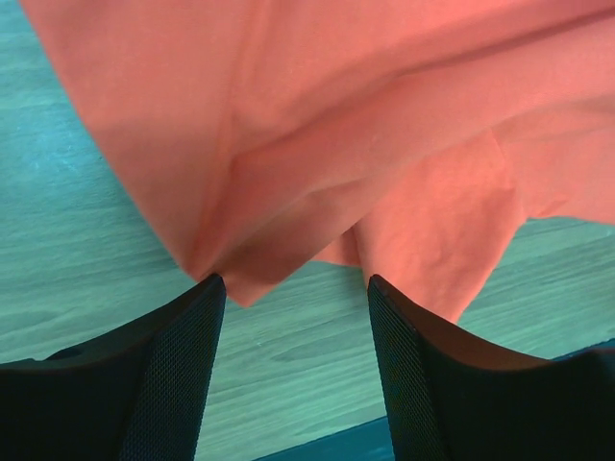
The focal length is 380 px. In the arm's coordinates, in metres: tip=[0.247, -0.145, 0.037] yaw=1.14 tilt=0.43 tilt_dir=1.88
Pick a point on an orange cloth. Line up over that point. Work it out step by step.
Orange cloth: pixel (387, 136)
Going straight down, the gripper lands at: (289, 272)
Offset right in the image ≈ 0.035 m
Offset up in the image ≈ 0.055 m
Image right, in the arm's axes = (cos(yaw), sin(yaw)) = (cos(1.14), sin(1.14)) = (0.418, 0.909)
Image up, in the arm's axes = (-sin(yaw), cos(yaw)) = (-0.909, 0.418)
Move = offset right × image right + offset up × image up = 0.035 × (0.418, 0.909) + 0.055 × (-0.909, 0.418) = (-0.035, 0.055) m
New position = tip + move = (0.247, -0.145) + (-0.035, 0.055) = (0.212, -0.090) m
Distance to move = √((-0.035)² + 0.055²) = 0.065 m
Lined up to begin with (within 0.02 m)? 0.065 ≥ 0.02, so no
